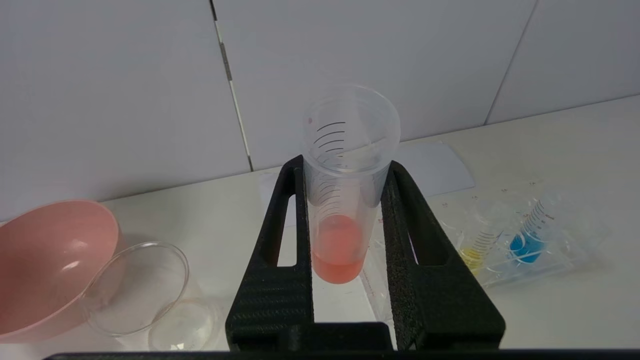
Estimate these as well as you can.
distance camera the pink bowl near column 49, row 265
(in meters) About 0.370 meters.
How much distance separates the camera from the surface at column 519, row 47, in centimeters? Close to 45.7 centimeters.
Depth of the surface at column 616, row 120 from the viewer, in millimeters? 548 millimeters from the camera.
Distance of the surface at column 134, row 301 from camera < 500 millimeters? Yes.
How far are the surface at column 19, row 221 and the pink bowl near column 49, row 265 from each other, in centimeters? Looks like 6.0 centimeters.
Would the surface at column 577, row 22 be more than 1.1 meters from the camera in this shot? No.
